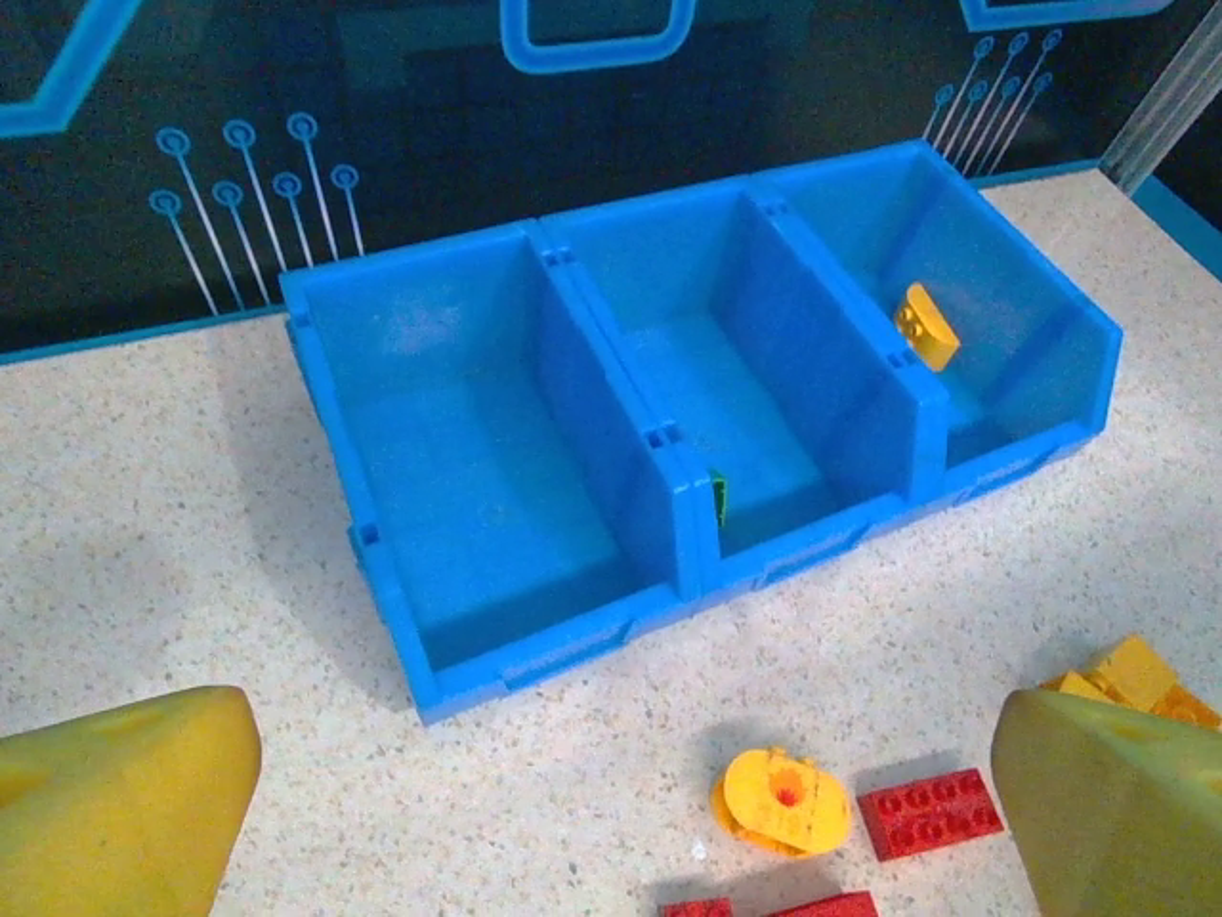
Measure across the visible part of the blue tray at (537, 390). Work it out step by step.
True span ≈ 24.9 cm
Edge pixels: (645, 197), (787, 576)
Apparent span = √((787 − 645)² + (576 − 197)²) = 405 px
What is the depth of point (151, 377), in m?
0.492
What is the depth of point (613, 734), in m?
0.399
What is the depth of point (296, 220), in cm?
50.5
